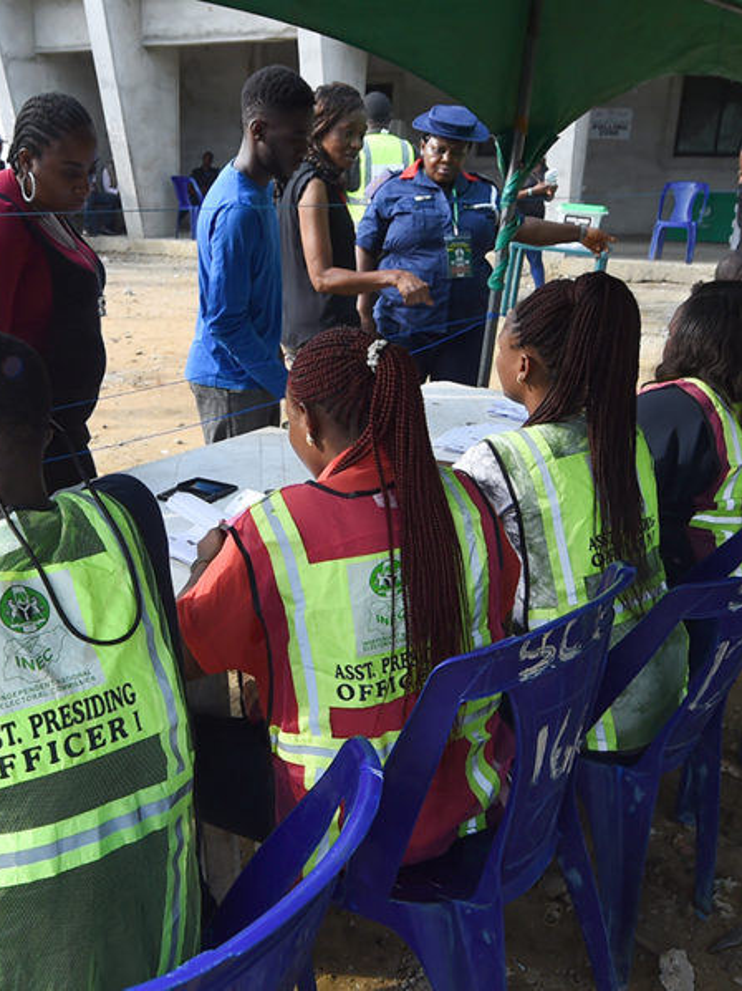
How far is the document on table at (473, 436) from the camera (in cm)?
280.3
